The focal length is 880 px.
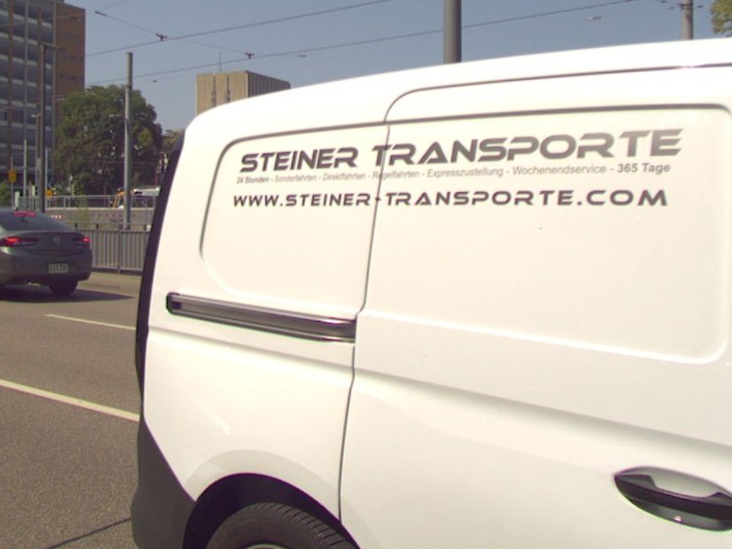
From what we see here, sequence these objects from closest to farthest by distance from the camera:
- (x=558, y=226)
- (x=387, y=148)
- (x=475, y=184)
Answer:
1. (x=558, y=226)
2. (x=475, y=184)
3. (x=387, y=148)

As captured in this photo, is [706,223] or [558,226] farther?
[558,226]

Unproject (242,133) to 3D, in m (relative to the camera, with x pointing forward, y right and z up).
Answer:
(2.54, -0.36, 0.41)

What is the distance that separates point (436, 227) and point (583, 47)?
0.52 meters

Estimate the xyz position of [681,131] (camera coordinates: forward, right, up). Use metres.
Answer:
(1.79, 0.62, 0.28)

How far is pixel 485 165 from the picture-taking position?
1965mm

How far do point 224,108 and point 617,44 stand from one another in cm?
117

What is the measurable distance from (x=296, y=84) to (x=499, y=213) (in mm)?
943

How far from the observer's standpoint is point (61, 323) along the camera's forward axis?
35.3 feet

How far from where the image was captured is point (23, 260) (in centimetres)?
1230

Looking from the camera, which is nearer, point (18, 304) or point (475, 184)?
point (475, 184)

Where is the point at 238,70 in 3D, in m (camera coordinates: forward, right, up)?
(2.57, -0.38, 0.59)

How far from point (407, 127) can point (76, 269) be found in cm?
1088

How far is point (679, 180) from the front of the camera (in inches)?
66.6

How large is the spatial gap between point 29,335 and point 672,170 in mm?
9196

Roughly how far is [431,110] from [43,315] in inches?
418

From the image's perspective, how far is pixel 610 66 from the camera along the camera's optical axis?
1.92 meters

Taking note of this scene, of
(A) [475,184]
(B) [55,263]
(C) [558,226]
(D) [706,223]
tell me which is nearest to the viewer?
(D) [706,223]

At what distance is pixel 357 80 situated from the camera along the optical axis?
7.62 feet

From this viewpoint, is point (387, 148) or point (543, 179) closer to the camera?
point (543, 179)

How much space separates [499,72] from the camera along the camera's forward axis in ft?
6.74

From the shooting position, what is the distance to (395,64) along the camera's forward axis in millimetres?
2317

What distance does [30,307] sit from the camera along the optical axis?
1281 cm
